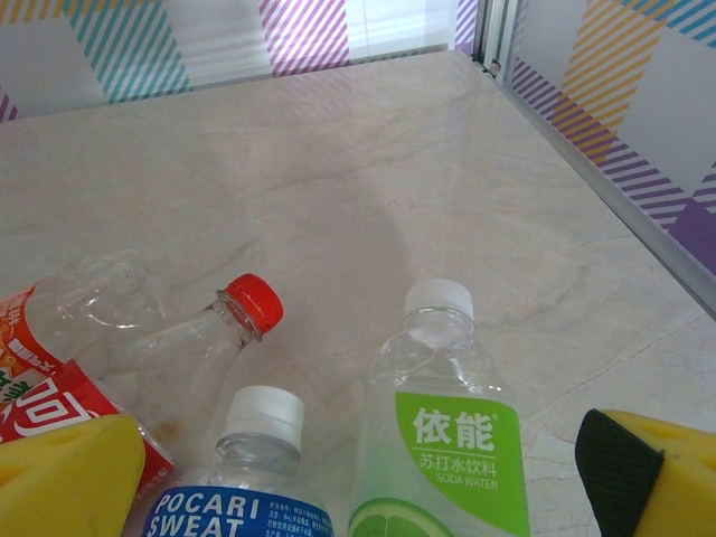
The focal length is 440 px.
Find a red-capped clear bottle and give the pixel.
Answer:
(213,336)

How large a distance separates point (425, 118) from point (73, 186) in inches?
11.84

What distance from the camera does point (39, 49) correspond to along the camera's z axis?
0.41 meters

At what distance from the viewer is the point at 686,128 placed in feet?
1.02

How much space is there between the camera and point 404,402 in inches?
6.11

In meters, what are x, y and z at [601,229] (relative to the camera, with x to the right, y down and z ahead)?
(0.160, -0.026, 0.282)

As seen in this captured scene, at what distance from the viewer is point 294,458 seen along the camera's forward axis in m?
0.17

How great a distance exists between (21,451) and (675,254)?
39.3 cm

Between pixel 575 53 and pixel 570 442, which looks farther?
pixel 575 53

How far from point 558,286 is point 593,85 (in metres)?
0.24

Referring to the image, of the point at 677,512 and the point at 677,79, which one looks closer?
the point at 677,512

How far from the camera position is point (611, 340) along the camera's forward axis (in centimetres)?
22.8

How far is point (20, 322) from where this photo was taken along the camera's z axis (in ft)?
0.62

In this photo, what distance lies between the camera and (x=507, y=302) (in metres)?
0.25

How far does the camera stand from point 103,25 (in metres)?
0.41

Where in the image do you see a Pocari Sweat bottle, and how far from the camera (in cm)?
(253, 471), 15.0 cm

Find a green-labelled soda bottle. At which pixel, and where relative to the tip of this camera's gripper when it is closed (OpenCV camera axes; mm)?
(448, 437), offset (30, 20, 52)

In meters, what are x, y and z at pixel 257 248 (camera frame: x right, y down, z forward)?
(-0.063, -0.014, 0.292)

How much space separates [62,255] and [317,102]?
0.25 m

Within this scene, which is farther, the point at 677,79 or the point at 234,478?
the point at 677,79
